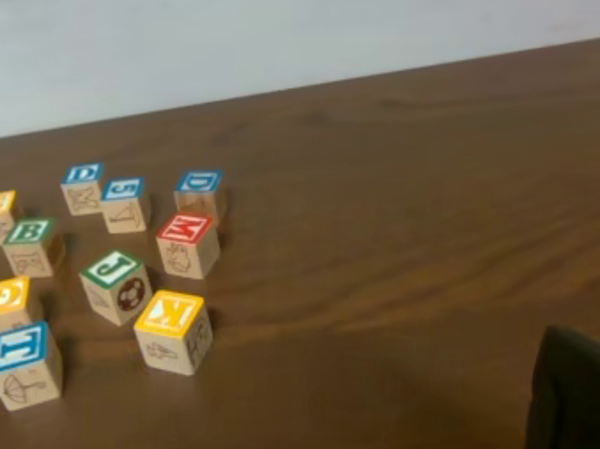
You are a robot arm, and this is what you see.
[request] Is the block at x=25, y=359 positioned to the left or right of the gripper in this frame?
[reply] Pretty sure it's left.
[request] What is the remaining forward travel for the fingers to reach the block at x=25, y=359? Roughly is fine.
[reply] Still 16 cm.
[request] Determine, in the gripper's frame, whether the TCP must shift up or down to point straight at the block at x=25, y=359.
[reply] It's down.
